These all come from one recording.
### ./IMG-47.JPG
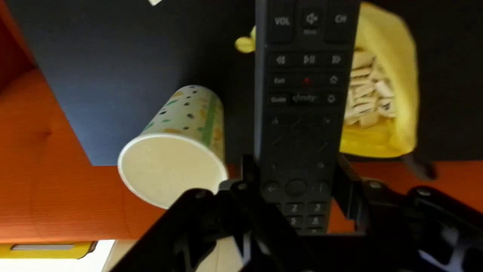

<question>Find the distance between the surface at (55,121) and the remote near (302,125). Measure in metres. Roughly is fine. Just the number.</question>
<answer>0.67</answer>
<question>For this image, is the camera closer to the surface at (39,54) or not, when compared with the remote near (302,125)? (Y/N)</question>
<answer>N.</answer>
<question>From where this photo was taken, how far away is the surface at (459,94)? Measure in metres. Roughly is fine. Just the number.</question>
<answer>0.30</answer>
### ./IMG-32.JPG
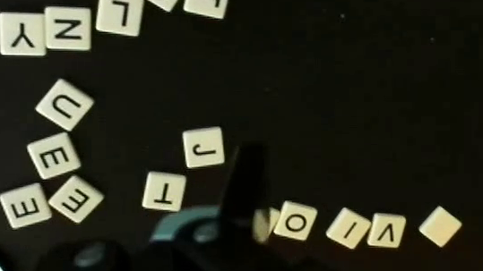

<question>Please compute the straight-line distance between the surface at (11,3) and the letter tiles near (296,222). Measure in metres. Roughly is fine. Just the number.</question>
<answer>0.18</answer>
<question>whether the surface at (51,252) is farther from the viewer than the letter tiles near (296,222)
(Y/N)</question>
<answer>N.</answer>
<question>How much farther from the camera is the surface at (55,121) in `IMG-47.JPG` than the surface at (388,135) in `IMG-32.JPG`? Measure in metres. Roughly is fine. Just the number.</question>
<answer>0.28</answer>
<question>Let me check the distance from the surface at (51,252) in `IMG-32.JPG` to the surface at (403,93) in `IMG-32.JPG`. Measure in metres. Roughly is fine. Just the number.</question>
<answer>0.26</answer>
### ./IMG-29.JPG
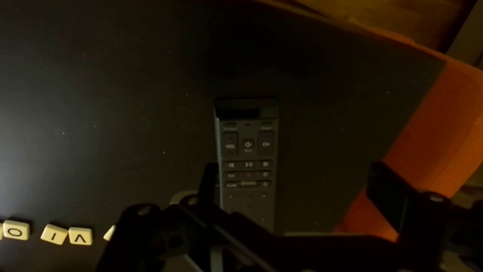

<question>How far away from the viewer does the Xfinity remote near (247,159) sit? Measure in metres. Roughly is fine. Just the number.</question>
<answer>0.21</answer>
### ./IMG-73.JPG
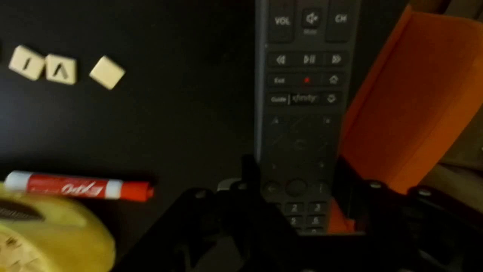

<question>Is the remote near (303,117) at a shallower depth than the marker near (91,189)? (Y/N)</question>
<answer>Y.</answer>
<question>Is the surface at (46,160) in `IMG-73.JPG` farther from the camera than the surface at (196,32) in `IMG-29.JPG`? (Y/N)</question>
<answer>Y.</answer>
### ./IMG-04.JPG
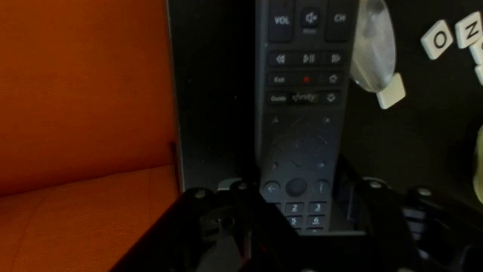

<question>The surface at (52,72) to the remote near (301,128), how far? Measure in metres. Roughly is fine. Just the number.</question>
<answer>0.55</answer>
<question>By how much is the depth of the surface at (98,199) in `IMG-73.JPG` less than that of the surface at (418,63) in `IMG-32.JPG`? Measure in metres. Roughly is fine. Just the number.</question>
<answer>0.05</answer>
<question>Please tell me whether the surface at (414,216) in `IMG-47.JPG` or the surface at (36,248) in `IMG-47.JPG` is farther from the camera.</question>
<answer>surface at (36,248) in `IMG-47.JPG`</answer>
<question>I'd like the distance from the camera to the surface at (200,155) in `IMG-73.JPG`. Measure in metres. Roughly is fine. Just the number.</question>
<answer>0.27</answer>
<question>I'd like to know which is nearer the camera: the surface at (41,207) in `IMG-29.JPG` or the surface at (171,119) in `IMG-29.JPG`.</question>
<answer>surface at (171,119) in `IMG-29.JPG`</answer>
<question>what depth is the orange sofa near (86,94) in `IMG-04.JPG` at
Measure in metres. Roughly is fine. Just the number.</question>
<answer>0.55</answer>
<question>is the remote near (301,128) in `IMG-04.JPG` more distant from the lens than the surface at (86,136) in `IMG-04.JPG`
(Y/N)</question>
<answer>N.</answer>
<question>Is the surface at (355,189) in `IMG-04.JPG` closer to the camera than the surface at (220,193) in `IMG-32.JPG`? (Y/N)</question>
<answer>Y.</answer>
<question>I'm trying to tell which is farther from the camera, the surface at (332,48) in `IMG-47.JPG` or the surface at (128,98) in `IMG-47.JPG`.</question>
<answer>surface at (128,98) in `IMG-47.JPG`</answer>
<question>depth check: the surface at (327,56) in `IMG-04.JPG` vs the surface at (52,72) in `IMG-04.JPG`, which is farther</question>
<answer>surface at (52,72) in `IMG-04.JPG`</answer>
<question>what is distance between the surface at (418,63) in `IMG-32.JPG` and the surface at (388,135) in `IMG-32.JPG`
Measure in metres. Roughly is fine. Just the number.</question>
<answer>0.04</answer>
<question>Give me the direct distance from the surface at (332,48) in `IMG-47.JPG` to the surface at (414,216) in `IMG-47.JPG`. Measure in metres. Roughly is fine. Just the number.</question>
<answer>0.08</answer>
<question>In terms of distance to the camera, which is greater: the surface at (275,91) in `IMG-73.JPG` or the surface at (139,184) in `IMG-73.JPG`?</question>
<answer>surface at (139,184) in `IMG-73.JPG`</answer>
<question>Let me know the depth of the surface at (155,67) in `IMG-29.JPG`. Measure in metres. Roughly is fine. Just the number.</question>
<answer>0.18</answer>
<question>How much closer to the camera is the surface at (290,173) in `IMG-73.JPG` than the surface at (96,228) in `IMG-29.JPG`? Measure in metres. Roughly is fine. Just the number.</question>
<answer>0.11</answer>
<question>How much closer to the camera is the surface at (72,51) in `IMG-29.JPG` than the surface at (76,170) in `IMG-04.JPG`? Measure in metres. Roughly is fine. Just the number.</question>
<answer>0.42</answer>
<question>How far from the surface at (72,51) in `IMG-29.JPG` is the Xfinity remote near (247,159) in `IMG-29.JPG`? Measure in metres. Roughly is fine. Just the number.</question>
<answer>0.13</answer>
